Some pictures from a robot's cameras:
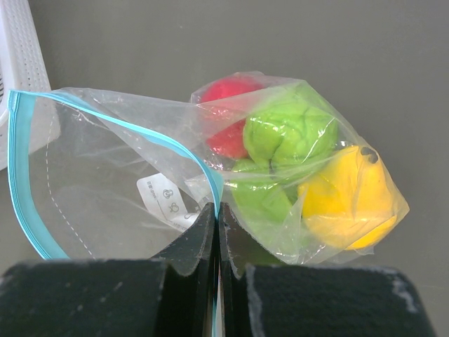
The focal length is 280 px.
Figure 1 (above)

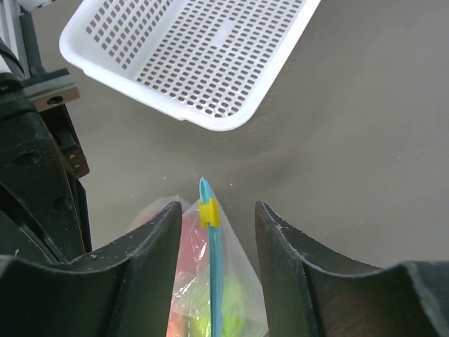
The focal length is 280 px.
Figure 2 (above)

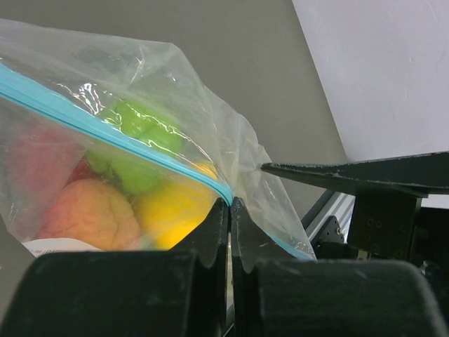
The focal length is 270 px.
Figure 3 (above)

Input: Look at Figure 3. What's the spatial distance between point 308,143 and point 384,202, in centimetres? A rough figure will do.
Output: Around 41 cm.
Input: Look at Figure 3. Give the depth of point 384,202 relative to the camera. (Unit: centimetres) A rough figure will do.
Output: Around 18 cm.
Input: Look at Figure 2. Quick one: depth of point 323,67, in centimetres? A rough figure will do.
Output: Around 38 cm.
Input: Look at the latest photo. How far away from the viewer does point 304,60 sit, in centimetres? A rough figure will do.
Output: Around 59 cm.
